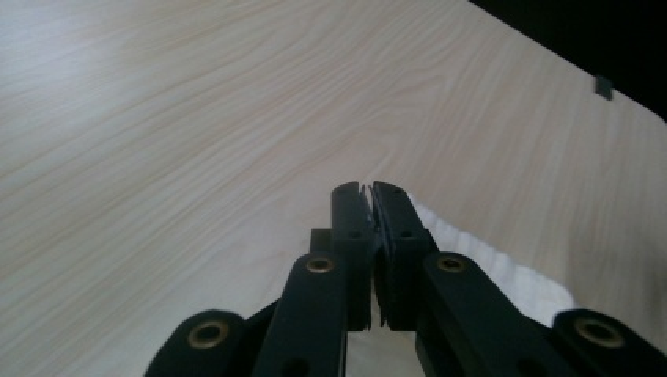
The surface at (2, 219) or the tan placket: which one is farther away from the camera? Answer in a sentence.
This photo doesn't show any tan placket.
At which pixel can you see the towel, and how far away, in cm?
(488, 259), 22.1 cm
